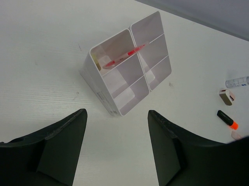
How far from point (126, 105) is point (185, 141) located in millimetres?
338

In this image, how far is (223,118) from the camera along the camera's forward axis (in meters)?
0.557

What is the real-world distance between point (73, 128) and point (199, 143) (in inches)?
3.27

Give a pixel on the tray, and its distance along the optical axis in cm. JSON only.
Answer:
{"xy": [99, 91], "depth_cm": 33.7}

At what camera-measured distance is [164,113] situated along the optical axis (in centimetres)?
46.4

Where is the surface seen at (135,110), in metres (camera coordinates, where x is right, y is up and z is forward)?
(0.036, -0.044, 0.425)

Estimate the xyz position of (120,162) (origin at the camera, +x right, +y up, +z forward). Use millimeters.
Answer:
(-7, -172, 389)

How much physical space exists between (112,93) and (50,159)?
0.324m

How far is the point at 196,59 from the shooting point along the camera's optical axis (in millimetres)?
550

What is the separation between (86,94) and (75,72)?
61 millimetres

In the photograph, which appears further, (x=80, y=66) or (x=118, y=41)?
(x=80, y=66)

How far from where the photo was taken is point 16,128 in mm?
308

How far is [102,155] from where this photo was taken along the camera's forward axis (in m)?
0.372

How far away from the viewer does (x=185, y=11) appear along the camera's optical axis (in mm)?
560

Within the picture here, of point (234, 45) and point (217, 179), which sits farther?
point (234, 45)

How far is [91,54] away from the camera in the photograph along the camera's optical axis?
0.281 meters

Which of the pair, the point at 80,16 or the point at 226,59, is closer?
the point at 80,16

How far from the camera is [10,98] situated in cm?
31.0
